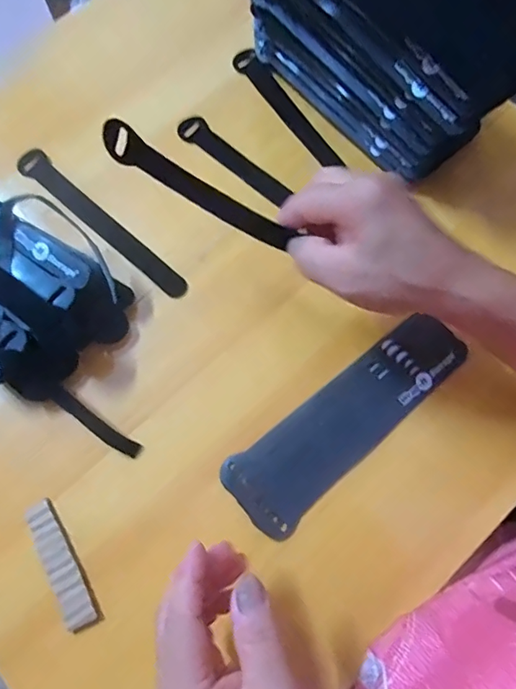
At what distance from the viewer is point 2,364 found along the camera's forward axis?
1.109ft

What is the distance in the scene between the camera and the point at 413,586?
337 mm

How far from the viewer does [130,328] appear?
1.237ft

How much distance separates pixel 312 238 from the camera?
28.2cm

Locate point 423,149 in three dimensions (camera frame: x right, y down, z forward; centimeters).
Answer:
(12.4, -14.6, 36.5)

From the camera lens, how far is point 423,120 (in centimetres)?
34.8

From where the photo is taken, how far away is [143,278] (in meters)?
0.391

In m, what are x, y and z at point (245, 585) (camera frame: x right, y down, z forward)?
(-0.006, 0.122, 0.247)

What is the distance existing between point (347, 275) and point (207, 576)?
6.94 inches

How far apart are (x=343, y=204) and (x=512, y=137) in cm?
26.4

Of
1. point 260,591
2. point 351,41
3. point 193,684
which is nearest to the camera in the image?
point 193,684

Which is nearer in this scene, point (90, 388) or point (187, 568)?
point (187, 568)

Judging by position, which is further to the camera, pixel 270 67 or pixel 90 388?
pixel 270 67

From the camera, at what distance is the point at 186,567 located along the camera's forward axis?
251mm

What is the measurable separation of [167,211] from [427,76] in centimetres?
51.0

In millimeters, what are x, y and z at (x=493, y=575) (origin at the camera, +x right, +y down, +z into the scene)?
(151, 148, 311)

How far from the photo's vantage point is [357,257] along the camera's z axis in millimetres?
258

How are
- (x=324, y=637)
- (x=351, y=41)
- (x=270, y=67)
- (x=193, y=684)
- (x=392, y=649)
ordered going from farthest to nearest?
(x=270, y=67), (x=351, y=41), (x=324, y=637), (x=392, y=649), (x=193, y=684)

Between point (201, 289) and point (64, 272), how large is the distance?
0.102 metres

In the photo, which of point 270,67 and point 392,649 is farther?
point 270,67

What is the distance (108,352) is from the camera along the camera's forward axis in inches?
14.47

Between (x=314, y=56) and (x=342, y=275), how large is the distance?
0.756ft

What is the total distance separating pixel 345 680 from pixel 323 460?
0.444 feet
